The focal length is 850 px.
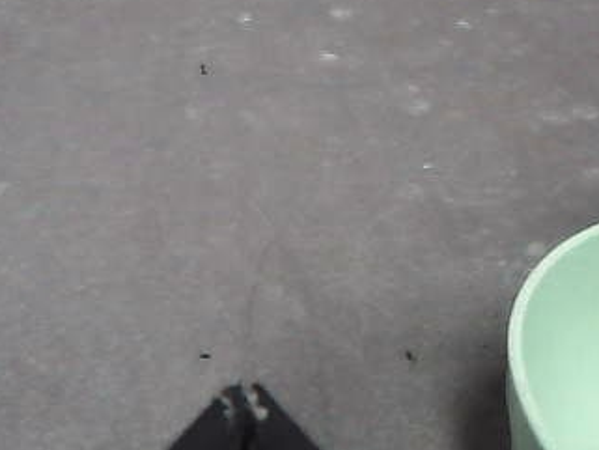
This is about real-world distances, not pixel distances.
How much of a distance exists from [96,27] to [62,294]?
0.933 ft

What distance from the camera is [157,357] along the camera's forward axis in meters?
0.30

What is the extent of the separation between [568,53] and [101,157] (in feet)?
0.95

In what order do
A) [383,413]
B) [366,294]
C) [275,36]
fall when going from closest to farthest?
1. [383,413]
2. [366,294]
3. [275,36]

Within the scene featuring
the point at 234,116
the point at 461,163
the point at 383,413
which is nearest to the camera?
the point at 383,413

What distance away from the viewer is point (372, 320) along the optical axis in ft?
1.06

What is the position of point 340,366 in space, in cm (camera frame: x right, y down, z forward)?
(1.5, 5.1, 30.3)

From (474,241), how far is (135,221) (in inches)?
5.85

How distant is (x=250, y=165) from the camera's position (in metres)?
0.42

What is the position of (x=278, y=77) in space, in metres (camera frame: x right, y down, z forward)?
(-0.012, -0.087, 0.500)

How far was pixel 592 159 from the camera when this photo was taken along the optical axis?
423 mm

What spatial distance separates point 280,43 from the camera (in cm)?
54.3

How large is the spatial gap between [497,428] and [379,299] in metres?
0.07

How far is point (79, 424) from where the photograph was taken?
0.914ft

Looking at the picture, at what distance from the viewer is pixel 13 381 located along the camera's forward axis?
294 mm

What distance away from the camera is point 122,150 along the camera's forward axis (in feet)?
1.41

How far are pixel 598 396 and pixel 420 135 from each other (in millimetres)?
218

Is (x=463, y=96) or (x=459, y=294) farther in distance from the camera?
(x=463, y=96)

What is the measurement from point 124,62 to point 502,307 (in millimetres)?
295

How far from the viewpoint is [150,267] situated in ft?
1.14

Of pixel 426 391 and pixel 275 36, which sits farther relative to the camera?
pixel 275 36

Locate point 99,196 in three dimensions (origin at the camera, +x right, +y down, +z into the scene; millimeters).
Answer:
(-94, -13, 392)

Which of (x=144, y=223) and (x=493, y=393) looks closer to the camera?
(x=493, y=393)
